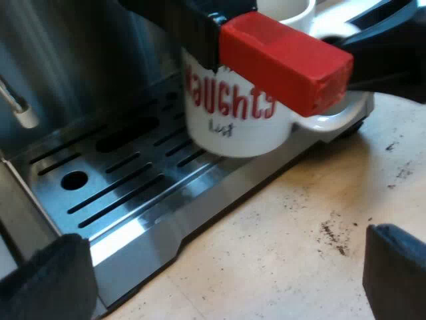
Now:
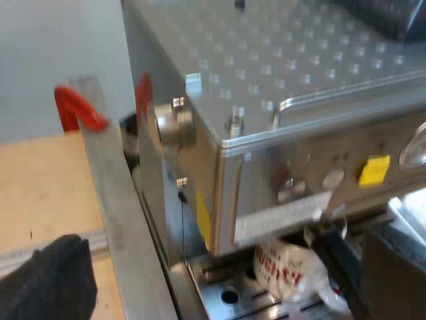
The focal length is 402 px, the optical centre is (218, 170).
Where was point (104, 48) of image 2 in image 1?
out of view
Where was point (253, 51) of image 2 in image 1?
out of view
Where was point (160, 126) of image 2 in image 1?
out of view
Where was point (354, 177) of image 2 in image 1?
out of view
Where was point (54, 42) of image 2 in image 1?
out of view
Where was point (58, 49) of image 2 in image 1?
out of view
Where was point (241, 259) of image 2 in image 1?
[87, 131]
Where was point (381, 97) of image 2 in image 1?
out of view
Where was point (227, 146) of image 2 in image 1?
out of view
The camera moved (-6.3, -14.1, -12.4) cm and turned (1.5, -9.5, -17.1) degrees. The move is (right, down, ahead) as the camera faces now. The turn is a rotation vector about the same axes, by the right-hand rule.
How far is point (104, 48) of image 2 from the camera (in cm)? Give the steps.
Same point in image 1: out of view, so can't triangulate
Estimated depth ≈ 87.2 cm
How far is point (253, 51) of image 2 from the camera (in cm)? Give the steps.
Same point in image 1: out of view, so can't triangulate
Estimated depth ≈ 26.2 cm
